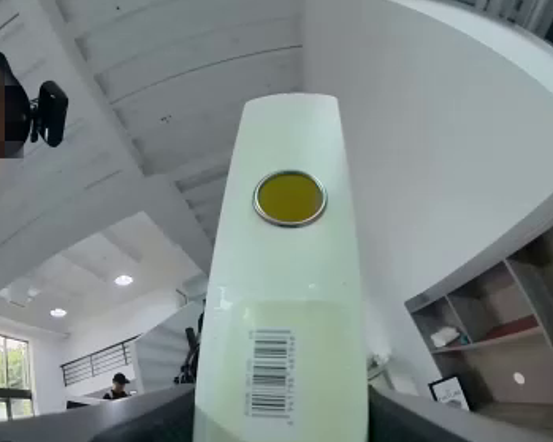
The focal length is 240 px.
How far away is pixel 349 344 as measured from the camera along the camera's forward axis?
0.07m

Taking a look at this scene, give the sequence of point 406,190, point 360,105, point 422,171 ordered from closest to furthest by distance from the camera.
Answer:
1. point 422,171
2. point 406,190
3. point 360,105

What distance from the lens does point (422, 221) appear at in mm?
940

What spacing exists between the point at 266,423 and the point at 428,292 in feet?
4.00

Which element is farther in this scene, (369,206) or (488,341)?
(369,206)

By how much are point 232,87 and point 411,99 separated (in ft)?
3.88

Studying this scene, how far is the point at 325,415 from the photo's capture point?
0.06 m

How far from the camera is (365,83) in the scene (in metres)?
1.02

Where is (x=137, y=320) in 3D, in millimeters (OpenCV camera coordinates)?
(-4793, 3183, 7000)

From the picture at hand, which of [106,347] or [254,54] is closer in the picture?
[254,54]

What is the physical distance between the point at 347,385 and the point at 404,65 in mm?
1035

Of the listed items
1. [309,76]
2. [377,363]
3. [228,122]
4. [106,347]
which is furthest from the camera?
[106,347]

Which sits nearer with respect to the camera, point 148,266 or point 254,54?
point 254,54

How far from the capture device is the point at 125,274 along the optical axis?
714.8cm

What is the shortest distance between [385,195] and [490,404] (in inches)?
45.09

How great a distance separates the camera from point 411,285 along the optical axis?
3.700 ft

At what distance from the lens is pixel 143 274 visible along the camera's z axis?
24.584 feet

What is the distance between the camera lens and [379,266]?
1.43 meters

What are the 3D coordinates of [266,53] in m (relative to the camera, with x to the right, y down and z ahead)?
(-0.070, -1.094, 1.454)

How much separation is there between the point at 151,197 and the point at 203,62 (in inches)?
38.83

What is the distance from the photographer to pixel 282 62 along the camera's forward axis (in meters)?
1.54

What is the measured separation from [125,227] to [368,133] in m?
6.55

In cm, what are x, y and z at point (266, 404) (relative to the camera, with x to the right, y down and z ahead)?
(-0.4, 5.8, 6.2)
